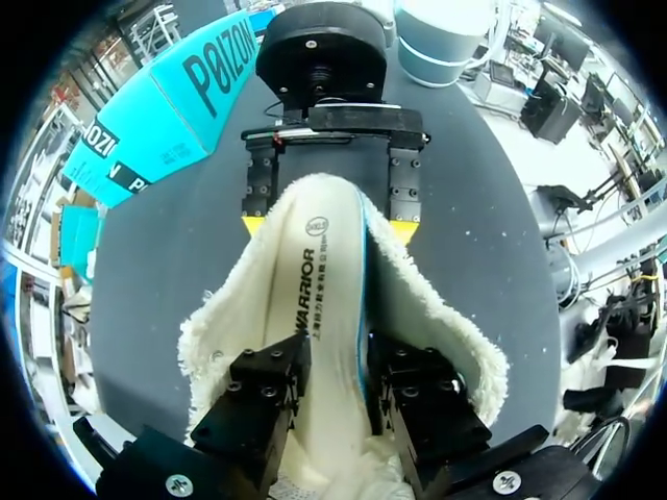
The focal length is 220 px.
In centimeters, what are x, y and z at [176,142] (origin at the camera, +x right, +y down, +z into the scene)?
(-19.6, -13.8, 18.4)

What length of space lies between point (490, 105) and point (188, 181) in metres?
2.03

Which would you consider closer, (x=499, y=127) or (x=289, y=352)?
(x=289, y=352)

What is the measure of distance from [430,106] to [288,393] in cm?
33.8

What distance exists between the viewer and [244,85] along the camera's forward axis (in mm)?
271

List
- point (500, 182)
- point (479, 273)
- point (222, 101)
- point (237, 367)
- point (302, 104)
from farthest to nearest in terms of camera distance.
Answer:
point (222, 101) > point (500, 182) > point (479, 273) > point (302, 104) > point (237, 367)

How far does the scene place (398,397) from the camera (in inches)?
2.40

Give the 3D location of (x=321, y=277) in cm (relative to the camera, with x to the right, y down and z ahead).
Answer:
(-1.0, 1.2, 12.2)

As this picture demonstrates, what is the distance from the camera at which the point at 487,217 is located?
0.591 feet

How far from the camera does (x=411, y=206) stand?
0.15 m

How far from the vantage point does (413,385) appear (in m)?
0.07

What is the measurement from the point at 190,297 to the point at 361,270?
0.16 meters

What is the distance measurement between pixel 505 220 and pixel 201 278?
0.997 ft

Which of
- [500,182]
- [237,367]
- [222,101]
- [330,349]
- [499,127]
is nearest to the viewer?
[237,367]

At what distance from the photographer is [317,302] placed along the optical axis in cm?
11.7

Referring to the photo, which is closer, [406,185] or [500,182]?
[406,185]

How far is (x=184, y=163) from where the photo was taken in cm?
21.5

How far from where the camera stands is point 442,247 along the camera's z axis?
0.566ft

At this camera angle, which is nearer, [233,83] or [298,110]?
[298,110]

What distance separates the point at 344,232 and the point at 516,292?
173 millimetres

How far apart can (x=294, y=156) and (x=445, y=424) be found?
23.5 centimetres

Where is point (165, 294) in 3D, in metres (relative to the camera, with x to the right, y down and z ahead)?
(-0.176, 0.038, 0.168)

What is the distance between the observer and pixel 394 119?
0.13 metres
